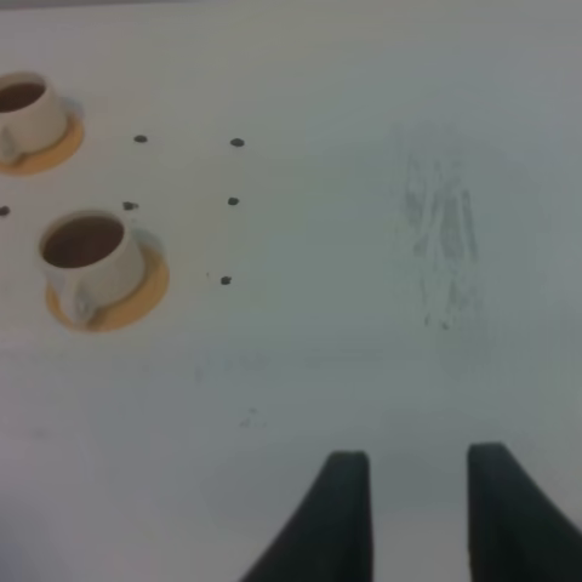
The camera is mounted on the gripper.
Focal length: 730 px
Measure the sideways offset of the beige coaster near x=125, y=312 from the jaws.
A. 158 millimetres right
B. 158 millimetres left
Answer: B
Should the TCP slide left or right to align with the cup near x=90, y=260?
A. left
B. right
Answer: A
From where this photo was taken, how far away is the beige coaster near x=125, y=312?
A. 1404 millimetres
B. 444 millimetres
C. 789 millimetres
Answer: B
